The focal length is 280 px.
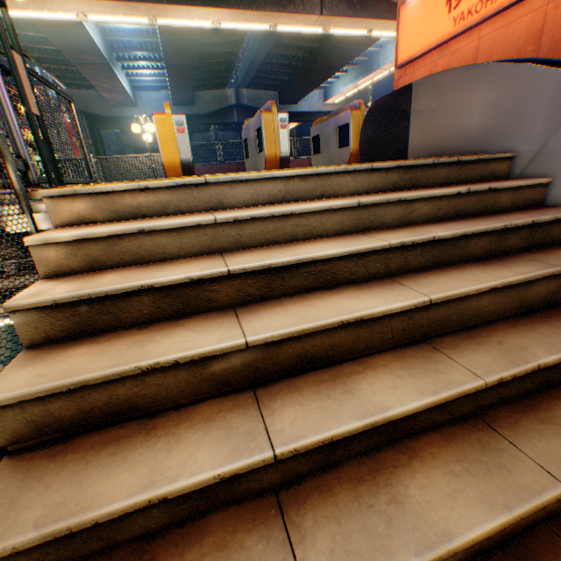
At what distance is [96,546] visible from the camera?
0.95 m

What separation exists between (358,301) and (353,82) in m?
31.8

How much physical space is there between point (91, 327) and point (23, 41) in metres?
27.0

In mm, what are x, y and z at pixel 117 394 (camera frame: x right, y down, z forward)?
(-693, 485, 1189)

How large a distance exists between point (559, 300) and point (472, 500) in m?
1.64

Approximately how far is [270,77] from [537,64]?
98.0 feet

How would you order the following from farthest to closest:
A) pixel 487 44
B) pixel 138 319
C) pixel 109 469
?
pixel 487 44, pixel 138 319, pixel 109 469

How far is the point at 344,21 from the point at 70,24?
42.5 ft

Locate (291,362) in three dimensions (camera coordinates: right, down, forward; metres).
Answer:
(0.05, 0.41, 1.41)

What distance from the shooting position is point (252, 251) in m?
1.84

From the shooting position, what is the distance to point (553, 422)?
129cm

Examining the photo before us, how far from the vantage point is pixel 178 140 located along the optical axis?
4578mm

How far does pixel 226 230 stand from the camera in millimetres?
1825

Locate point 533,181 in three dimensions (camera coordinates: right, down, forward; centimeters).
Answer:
(221, -87, 245)

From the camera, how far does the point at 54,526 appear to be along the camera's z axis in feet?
2.85

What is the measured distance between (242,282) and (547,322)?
1.87m

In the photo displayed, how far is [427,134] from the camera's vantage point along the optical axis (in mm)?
3686

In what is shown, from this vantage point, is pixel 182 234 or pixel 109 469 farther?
pixel 182 234

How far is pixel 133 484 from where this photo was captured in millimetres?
973

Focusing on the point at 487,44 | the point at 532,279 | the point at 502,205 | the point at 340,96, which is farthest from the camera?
the point at 340,96

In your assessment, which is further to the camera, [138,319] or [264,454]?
[138,319]

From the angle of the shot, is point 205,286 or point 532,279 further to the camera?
point 532,279

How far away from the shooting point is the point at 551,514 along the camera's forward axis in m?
1.16
